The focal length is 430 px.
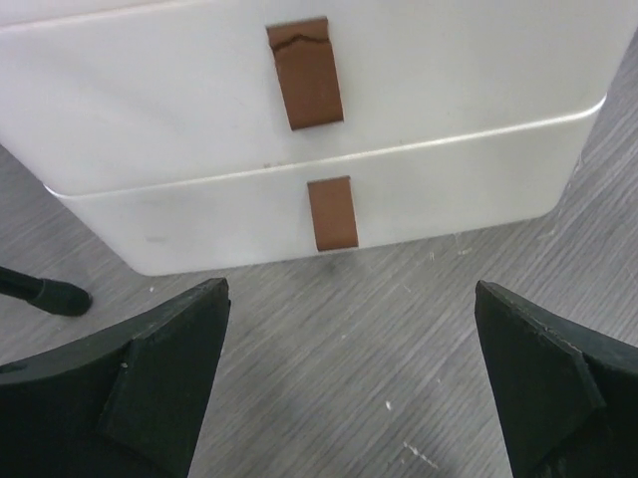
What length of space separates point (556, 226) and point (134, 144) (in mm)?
220

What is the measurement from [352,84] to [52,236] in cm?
24.7

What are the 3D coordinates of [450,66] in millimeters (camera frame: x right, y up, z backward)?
(48, 63, -152)

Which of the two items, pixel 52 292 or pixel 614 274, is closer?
pixel 614 274

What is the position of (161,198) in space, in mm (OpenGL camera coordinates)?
(-71, 19, -204)

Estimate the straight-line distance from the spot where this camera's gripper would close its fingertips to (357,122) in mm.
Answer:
69

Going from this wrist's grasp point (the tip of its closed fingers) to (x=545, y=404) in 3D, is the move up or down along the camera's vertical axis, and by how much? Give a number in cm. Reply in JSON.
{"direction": "down", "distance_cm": 1.8}

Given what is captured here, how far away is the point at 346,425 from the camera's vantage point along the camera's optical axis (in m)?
0.194

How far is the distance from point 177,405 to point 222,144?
0.105 m

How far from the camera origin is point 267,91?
15.7 centimetres

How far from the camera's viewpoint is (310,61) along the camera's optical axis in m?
0.142

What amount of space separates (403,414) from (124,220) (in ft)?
0.533

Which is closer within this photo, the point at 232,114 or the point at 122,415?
the point at 122,415

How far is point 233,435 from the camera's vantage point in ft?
0.660

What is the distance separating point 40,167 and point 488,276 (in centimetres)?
21.5

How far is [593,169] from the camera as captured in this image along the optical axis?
0.256m

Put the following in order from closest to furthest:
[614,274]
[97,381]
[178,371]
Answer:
1. [97,381]
2. [178,371]
3. [614,274]

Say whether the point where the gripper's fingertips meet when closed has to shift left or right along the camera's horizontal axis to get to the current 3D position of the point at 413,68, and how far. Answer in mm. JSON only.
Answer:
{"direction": "right", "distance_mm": 22}

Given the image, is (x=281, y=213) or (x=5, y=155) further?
(x=5, y=155)

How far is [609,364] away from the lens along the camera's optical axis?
7.0cm

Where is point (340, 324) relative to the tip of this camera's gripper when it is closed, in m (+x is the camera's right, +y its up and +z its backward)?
(0.000, -0.026, -0.076)

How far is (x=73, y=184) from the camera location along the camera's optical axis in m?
0.194

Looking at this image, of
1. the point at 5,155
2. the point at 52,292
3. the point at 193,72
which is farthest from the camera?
the point at 5,155

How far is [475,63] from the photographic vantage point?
0.151 meters

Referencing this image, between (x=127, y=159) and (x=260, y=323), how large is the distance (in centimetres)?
10.4

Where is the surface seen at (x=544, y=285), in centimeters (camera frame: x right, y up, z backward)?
(11.9, -2.4, -21.7)

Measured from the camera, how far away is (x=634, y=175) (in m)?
0.248
